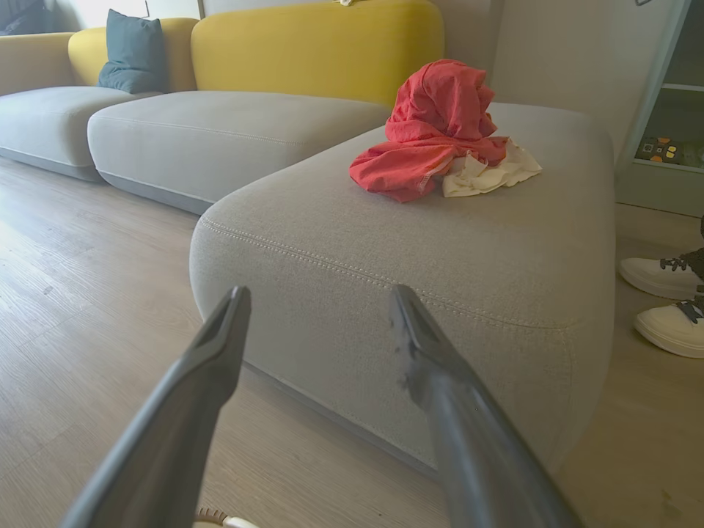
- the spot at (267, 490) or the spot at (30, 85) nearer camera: the spot at (267, 490)
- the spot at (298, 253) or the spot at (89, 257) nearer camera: the spot at (298, 253)
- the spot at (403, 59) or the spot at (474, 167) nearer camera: the spot at (474, 167)
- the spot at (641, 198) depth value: 1303 mm
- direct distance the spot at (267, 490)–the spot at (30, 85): 2517 mm
